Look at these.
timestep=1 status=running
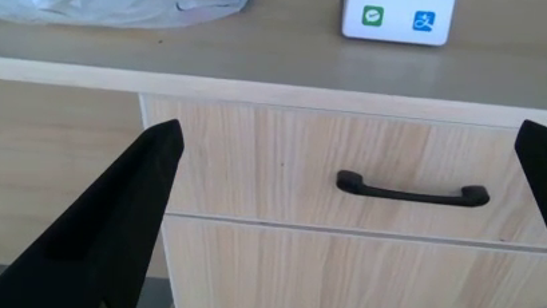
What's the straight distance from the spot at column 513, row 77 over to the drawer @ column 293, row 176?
202 millimetres.

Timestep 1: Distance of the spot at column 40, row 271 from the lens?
79 millimetres.

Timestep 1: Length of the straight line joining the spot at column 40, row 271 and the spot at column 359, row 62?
306 millimetres.

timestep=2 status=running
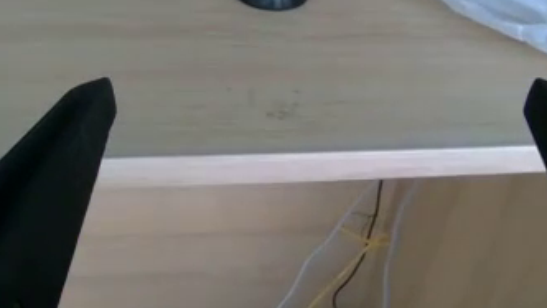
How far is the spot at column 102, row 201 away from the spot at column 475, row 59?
712 millimetres.

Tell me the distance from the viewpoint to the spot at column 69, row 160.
105 millimetres.

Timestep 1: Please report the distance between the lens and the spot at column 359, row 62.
349 millimetres.

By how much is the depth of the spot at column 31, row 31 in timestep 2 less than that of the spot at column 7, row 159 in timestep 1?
760 millimetres.

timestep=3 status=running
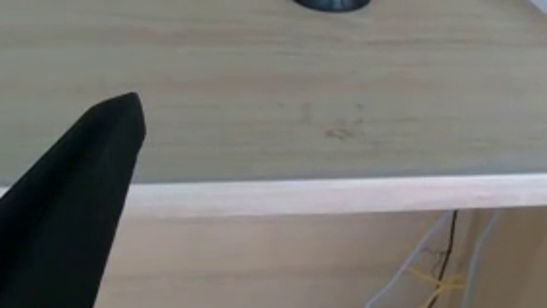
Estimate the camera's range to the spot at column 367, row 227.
928 millimetres.

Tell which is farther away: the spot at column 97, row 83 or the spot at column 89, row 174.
The spot at column 97, row 83.

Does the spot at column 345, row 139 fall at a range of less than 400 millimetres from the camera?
Yes.

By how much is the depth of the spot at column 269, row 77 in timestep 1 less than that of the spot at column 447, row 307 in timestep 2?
474 millimetres.

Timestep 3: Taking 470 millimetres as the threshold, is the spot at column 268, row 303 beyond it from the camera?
Yes.

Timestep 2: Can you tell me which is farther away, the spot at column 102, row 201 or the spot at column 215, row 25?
The spot at column 102, row 201.

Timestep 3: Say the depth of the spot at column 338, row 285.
1013 millimetres.

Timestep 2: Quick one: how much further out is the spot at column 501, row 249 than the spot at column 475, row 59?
324 millimetres.

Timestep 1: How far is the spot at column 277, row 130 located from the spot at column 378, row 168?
90 millimetres.

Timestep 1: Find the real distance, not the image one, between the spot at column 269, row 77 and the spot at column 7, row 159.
972 millimetres.

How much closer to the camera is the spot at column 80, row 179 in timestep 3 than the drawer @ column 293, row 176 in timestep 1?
268 millimetres.

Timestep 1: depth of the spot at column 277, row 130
343 millimetres.

